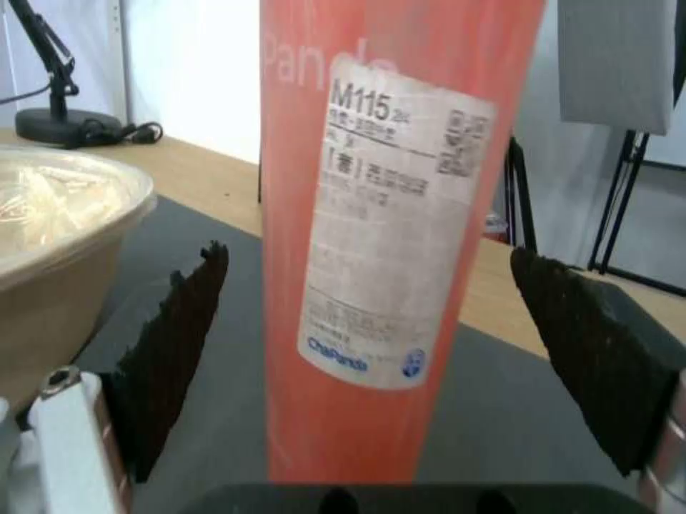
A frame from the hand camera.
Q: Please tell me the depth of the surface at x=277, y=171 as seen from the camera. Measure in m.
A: 0.089
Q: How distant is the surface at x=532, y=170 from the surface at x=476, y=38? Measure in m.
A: 2.508
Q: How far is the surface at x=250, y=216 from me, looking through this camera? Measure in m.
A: 0.451
